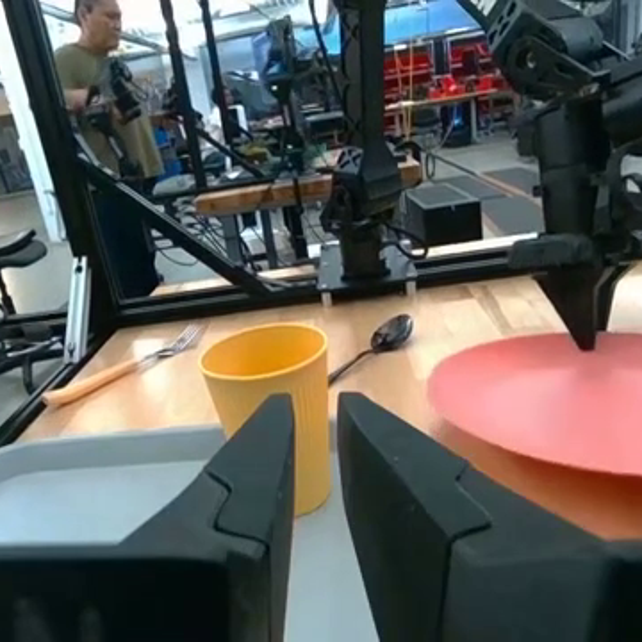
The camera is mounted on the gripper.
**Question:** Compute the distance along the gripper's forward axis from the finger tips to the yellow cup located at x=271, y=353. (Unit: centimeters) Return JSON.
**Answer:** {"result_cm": 27.7}

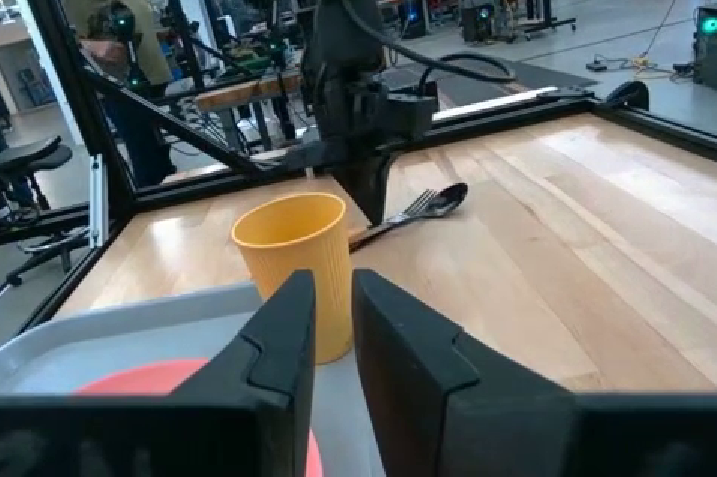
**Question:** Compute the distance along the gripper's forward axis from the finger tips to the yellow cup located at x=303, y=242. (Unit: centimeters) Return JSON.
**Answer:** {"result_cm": 19.9}

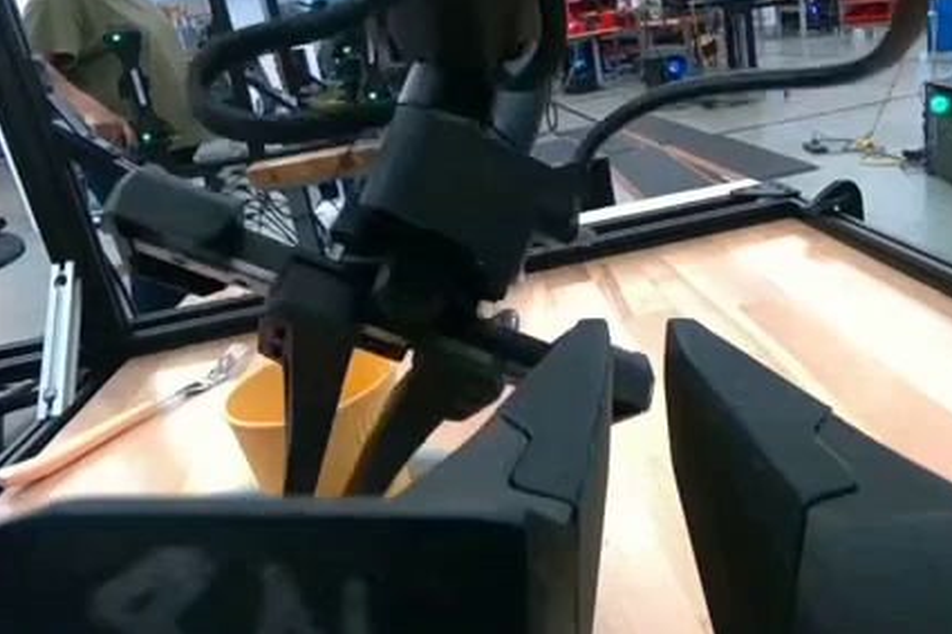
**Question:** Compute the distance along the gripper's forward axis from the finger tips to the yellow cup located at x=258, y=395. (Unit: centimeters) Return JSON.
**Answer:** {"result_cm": 21.7}

